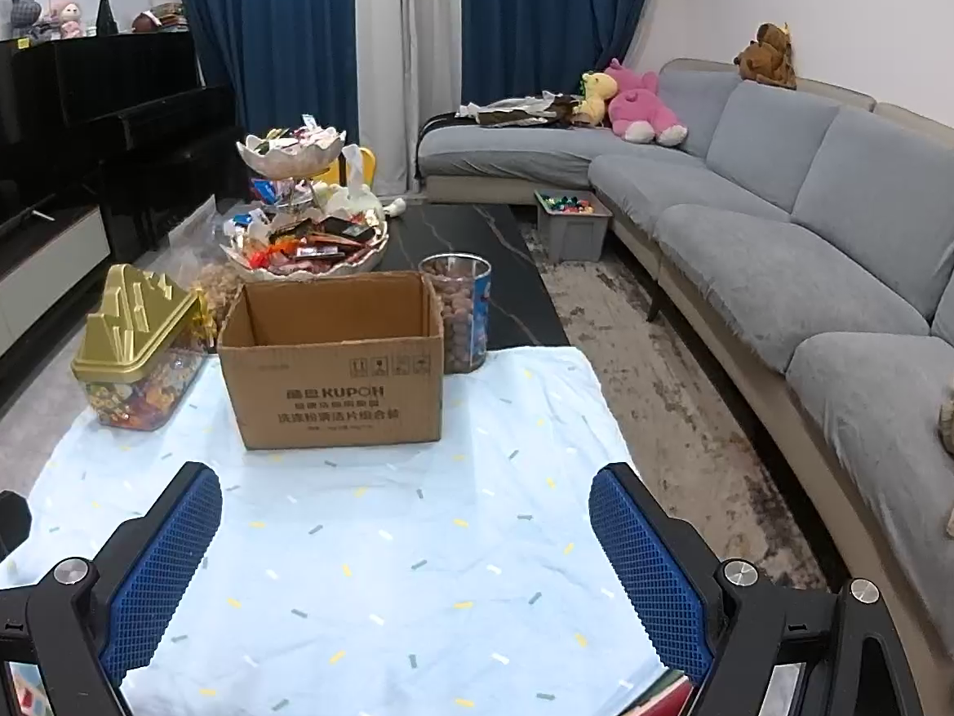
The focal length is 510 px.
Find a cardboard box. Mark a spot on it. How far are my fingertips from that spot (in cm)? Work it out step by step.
Where the fingertips would meet: at (410, 461), depth ≈ 12.9 cm
Cardboard box: at (323, 362), depth ≈ 50.1 cm
Ahead = object depth - fingertip depth = 50.1 - 12.9 = 37.2 cm
Right of the fingertips ≈ -8.4 cm
Down from the fingertips ≈ 0.4 cm
Total distance = sqrt(ahead^2 + right^2 + down^2) = sqrt(37.2^2 + (-8.4)^2 + 0.4^2) = 38.1 cm
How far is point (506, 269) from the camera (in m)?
0.974
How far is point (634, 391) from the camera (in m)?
1.235
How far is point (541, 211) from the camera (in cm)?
197.8
